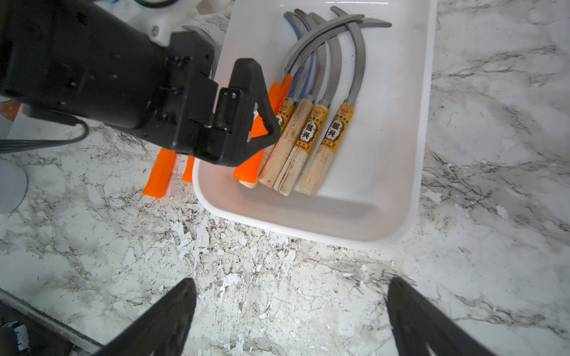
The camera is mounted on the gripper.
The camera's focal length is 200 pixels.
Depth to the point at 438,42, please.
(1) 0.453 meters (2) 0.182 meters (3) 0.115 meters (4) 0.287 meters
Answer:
(4)
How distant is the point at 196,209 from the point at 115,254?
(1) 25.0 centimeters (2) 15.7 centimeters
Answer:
(2)
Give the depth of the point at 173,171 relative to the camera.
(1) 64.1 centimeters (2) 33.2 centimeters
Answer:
(2)
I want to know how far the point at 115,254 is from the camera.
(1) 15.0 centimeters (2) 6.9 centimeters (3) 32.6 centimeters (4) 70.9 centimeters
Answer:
(3)
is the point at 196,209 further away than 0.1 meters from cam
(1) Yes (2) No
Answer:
(1)
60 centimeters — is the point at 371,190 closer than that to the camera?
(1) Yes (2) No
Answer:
(1)
